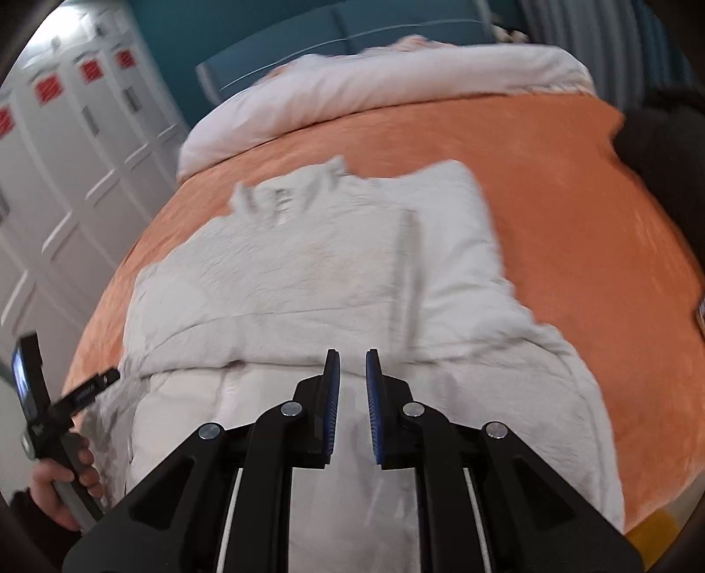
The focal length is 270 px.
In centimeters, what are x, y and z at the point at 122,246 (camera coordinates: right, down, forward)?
(-127.5, -24.0, 109.7)

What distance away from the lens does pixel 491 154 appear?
361mm

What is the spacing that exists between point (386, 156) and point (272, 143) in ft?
1.761

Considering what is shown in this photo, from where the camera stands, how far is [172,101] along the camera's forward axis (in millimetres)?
1419

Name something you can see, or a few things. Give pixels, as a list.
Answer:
- teal headboard [352,26]

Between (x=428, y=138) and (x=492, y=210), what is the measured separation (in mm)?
263

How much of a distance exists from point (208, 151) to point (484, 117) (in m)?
0.936

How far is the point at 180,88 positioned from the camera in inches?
52.72

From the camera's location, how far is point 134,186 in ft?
3.902

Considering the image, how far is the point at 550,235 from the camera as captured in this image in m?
0.234

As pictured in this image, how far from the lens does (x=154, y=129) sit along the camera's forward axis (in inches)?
51.73

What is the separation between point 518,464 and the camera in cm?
4.9

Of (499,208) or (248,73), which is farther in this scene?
(248,73)

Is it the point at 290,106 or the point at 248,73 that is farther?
the point at 248,73

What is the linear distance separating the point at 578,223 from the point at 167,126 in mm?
2371

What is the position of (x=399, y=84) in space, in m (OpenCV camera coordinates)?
(0.139, -0.585, 0.605)

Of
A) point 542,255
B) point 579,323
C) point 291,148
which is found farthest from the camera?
point 291,148

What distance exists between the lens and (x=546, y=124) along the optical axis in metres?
0.391
